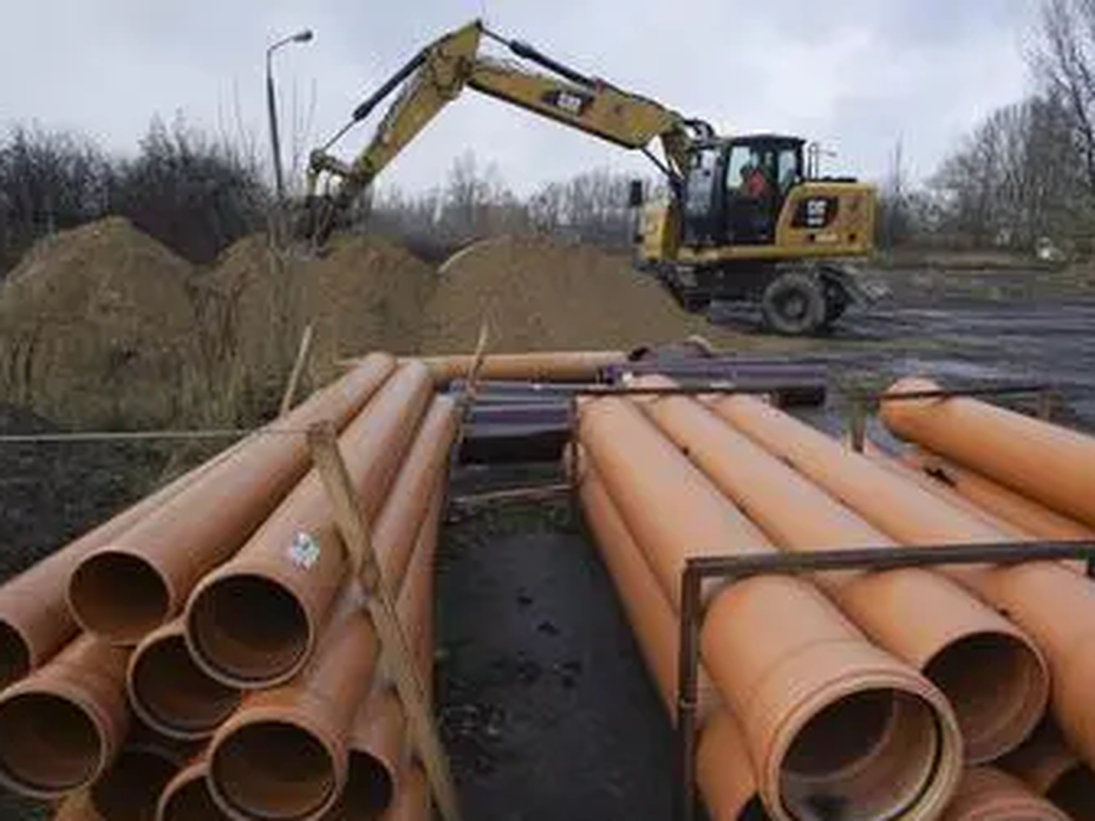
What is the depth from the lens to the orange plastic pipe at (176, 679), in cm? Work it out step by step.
Edges: (139, 643), (211, 734)
True size across the view ≈ 26.7 cm
Size in pixels = √((211 - 139)² + (734 - 643)²) = 116 px
Focal length ≈ 1000 px
Distance from the camera = focal length · true size / size in pixels = 1000 · 26.7 / 116 = 230.2 cm
